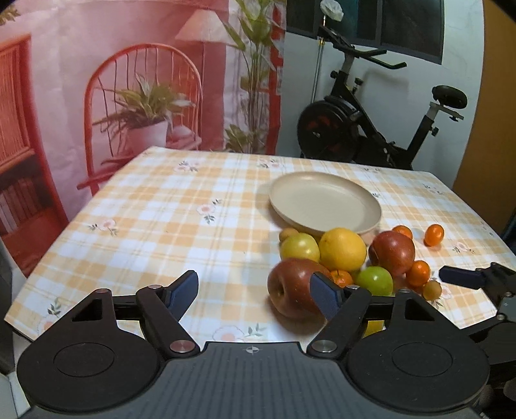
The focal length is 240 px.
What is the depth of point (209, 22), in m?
0.595
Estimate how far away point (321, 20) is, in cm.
134.0
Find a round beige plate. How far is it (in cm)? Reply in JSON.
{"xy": [318, 202], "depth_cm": 41.5}
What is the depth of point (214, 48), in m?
0.671
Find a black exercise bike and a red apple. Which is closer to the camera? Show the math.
Black exercise bike: at (328, 134), depth ~ 141.9 cm
Red apple: at (289, 278), depth ~ 21.1 cm
Comparison: 21.1 < 141.9
Closer: red apple
